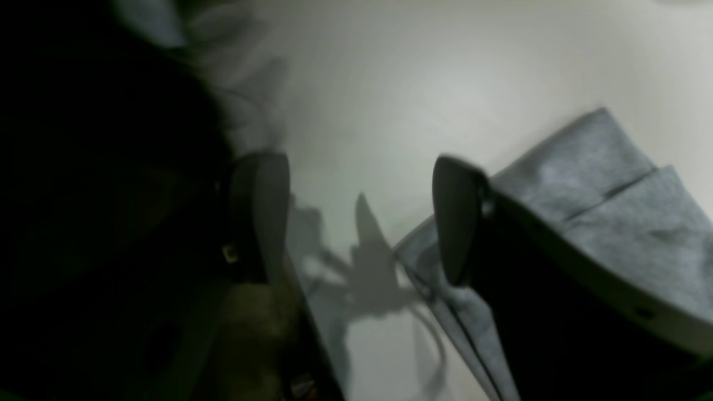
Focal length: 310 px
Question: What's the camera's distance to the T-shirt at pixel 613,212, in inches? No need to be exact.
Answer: 8 inches or so.

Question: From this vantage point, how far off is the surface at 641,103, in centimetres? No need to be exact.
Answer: It's roughly 22 centimetres from the lens.

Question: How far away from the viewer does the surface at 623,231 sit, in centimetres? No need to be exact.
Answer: It's 21 centimetres away.

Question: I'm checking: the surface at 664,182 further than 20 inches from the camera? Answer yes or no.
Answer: No

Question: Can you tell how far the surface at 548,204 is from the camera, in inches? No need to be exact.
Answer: About 8 inches.

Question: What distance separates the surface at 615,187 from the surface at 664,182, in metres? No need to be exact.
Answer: That's roughly 0.03 metres.

